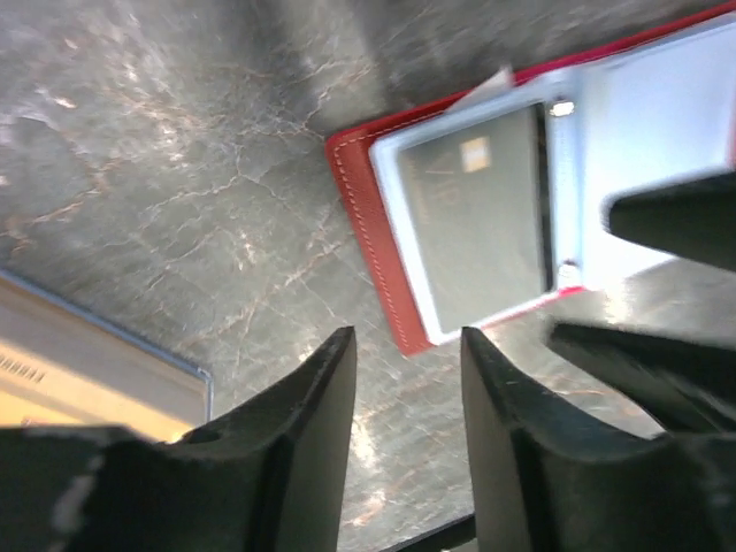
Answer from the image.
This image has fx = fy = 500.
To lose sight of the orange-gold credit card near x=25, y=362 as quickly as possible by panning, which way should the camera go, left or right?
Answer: right
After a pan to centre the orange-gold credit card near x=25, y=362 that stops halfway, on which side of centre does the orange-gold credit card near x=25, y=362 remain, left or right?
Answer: left
